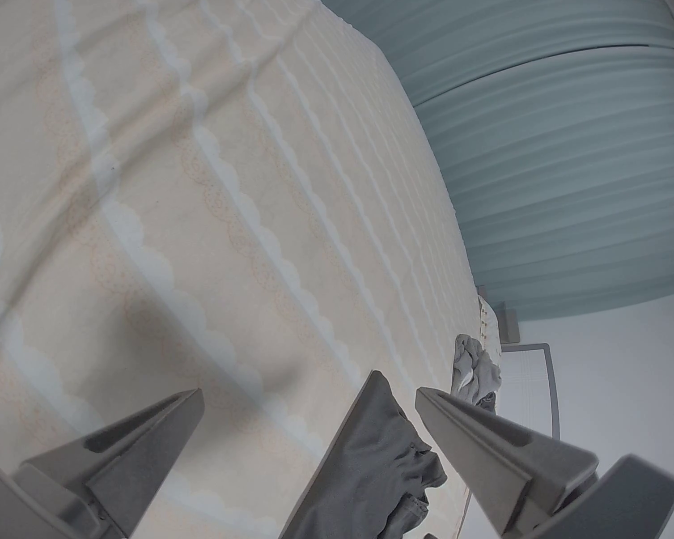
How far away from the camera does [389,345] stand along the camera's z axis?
0.931 feet

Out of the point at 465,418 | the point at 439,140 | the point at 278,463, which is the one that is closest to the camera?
the point at 465,418

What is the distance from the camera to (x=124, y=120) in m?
0.087

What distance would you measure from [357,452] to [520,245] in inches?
66.34

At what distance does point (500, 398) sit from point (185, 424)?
1579 millimetres

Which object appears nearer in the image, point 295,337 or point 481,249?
point 295,337

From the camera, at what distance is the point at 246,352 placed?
0.435 ft

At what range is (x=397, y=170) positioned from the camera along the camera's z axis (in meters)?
0.449

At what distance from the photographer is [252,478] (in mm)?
109

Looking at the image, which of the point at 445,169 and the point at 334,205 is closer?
the point at 334,205

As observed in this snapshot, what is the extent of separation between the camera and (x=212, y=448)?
0.098 meters

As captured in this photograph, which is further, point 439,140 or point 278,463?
point 439,140

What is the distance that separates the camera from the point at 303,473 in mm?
141

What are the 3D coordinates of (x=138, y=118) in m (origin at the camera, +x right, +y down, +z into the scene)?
(-0.115, -0.094, 0.094)

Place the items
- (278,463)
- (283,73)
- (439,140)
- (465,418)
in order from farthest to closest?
(439,140), (283,73), (278,463), (465,418)

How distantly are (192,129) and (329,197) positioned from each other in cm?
14.5

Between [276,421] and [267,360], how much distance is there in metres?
0.045

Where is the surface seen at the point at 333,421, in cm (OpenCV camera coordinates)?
(-0.1, 13.3, 18.0)

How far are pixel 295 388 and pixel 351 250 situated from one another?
0.151m

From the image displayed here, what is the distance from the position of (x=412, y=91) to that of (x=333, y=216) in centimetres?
143.1

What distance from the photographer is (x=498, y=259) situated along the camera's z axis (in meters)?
1.445

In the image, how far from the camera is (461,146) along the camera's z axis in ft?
3.985

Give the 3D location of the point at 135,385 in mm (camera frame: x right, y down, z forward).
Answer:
(-95, 55, 78)
